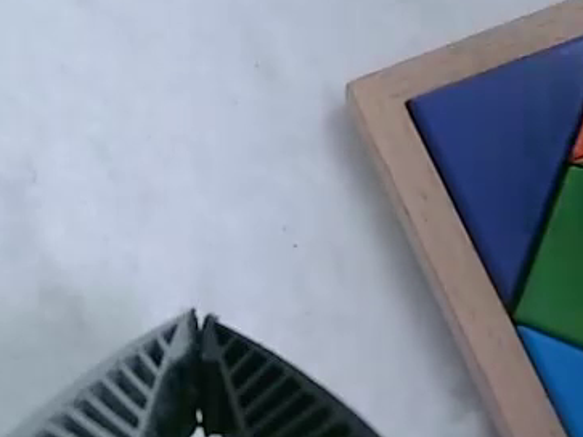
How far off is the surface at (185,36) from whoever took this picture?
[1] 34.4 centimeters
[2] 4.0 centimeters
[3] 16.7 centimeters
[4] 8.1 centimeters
3

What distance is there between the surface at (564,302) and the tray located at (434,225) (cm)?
2.8 centimeters

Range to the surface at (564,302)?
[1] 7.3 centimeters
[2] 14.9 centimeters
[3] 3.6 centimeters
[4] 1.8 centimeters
2

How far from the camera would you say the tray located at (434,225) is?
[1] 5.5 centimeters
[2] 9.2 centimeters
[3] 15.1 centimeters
3

